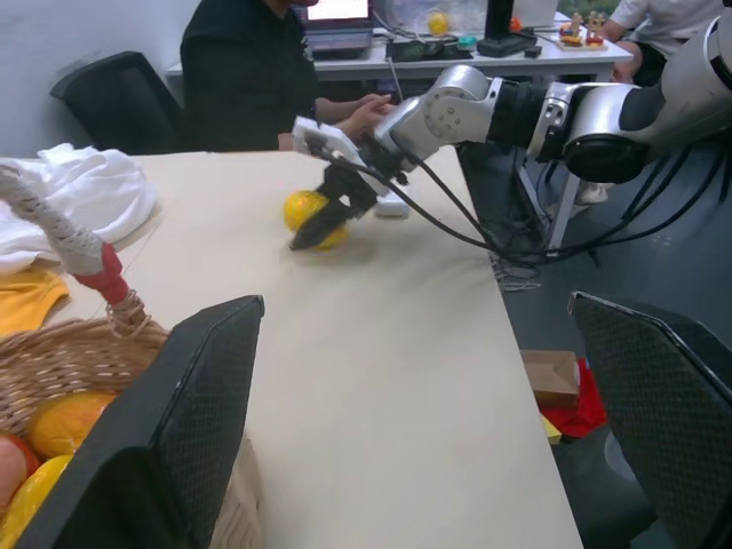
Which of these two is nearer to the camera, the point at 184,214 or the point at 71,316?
the point at 71,316

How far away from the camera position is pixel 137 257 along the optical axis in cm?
52.2

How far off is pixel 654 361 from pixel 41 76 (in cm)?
106.9

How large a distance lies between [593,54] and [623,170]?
0.97m

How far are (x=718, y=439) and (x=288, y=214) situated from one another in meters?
0.46

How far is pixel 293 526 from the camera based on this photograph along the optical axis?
0.27m

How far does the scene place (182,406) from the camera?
61mm

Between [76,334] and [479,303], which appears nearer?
[76,334]

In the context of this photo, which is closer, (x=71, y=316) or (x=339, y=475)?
(x=339, y=475)

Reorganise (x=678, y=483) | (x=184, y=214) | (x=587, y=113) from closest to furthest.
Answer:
(x=678, y=483)
(x=587, y=113)
(x=184, y=214)

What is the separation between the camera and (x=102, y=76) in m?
0.92

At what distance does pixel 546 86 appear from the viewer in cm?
39.5

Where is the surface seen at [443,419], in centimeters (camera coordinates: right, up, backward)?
(5.7, -10.5, -32.8)

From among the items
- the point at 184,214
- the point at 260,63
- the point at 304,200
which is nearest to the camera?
the point at 304,200

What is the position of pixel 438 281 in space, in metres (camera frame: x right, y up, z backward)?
(0.073, -0.006, -0.449)

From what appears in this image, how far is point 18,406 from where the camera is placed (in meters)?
0.28

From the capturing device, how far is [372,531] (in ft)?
0.88

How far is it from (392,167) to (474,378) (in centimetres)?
22.1

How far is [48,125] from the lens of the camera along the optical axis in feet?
2.76

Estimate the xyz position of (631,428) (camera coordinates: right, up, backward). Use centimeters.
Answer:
(4.9, -2.8, -8.1)

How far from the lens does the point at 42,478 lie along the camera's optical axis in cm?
23.8

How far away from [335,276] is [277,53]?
65.3 cm
